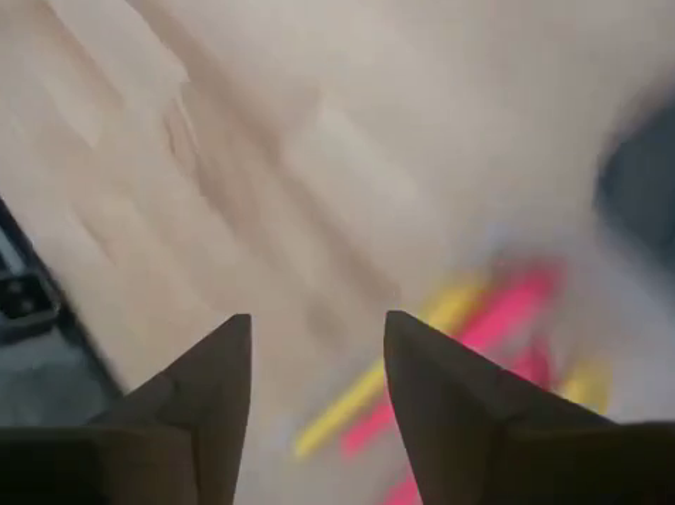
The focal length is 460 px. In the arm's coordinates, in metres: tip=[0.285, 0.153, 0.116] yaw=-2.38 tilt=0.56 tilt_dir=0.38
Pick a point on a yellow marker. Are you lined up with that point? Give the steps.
Yellow marker: at (446, 313)
Spot straight below the gripper: (435, 254)
Error right in the picture ≈ 0.008 m
Error up in the picture ≈ -0.026 m
Picture right, in the arm's axes = (cos(yaw), sin(yaw)) = (cos(-2.38), sin(-2.38)) = (-0.724, -0.690)
Picture up, in the arm's axes = (-sin(yaw), cos(yaw)) = (0.690, -0.724)
Move = error right × picture right + error up × picture up = 0.008 × (-0.724, -0.690) + (-0.026) × (0.690, -0.724) = (-0.024, 0.013) m
Goal = tip + move = (0.285, 0.153) + (-0.024, 0.013) = (0.261, 0.166) m
Distance to move = √((-0.024)² + 0.013²) = 0.027 m
Lined up (within 0.02 m)? 0.027 ≥ 0.02, so no
